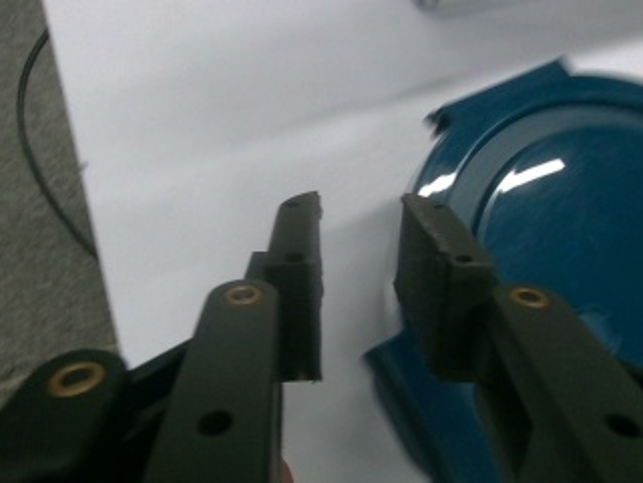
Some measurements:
Work out how far the point at [431, 93] is from the blue round container at [609, 250].
105 mm.
What's the spatial distance between the point at [288, 463] and the point at [157, 387]?
100 mm.
Estimate how far from the lens the blue round container at [609, 250] is.
143 mm.
Say how far the point at [557, 23] is from the point at [527, 41].
24 mm.
How far off is the point at [157, 387] from whoever took this picture?
71 mm.
